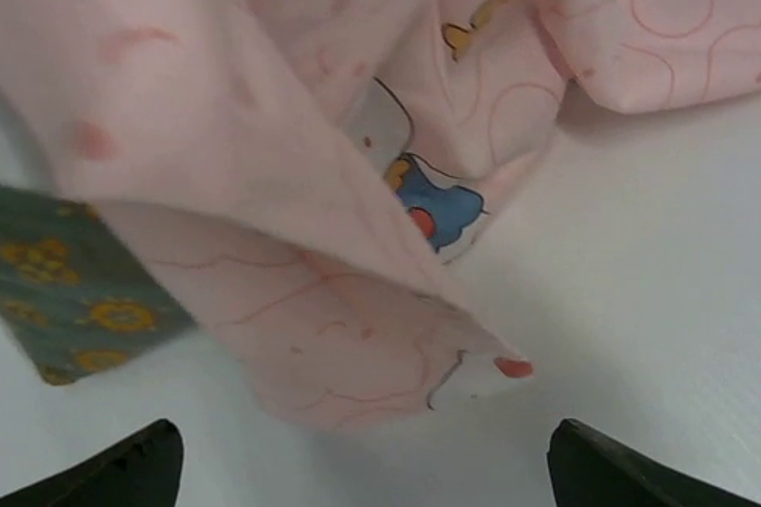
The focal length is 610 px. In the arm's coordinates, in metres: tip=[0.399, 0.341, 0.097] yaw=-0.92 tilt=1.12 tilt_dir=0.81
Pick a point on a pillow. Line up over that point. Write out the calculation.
Pillow: pixel (24, 268)
Going straight down, the gripper lands at: (444, 460)
Gap right in the image ≈ -0.128 m
Gap up in the image ≈ 0.063 m
Image right, in the arm's axes = (cos(yaw), sin(yaw)) = (cos(-0.92), sin(-0.92)) = (0.606, -0.796)
Image up, in the arm's axes = (-sin(yaw), cos(yaw)) = (0.796, 0.606)
Move = gap right × image right + gap up × image up = -0.128 × (0.606, -0.796) + 0.063 × (0.796, 0.606) = (-0.027, 0.140) m
New position = tip + move = (0.399, 0.341) + (-0.027, 0.140) = (0.372, 0.481) m
Length of the move = √((-0.027)² + 0.140²) = 0.143 m
Lined up before the move (within 0.02 m)? 0.143 ≥ 0.02, so no
